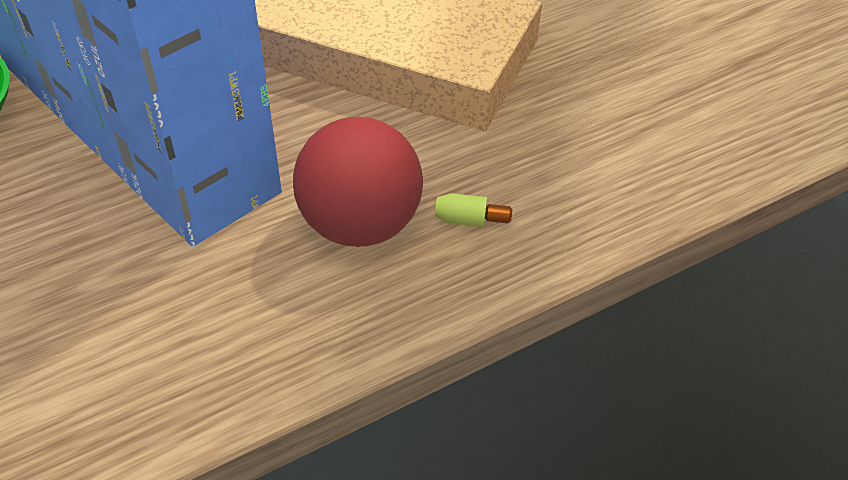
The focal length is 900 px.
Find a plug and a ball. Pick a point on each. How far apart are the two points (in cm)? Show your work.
Plug: pixel (470, 210), depth ~ 46.7 cm
Ball: pixel (357, 181), depth ~ 42.0 cm
Difference in the image plane ~ 5.6 cm
Depth difference = 46.7 - 42.0 = 4.7 cm
Distance = sqrt(difference in the image plane**2 + depth difference**2) = sqrt(5.6**2 + 4.7**2) = 7.3 cm
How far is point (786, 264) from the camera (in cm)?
169.5
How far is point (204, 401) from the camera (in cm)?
40.5
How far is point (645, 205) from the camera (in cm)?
49.1
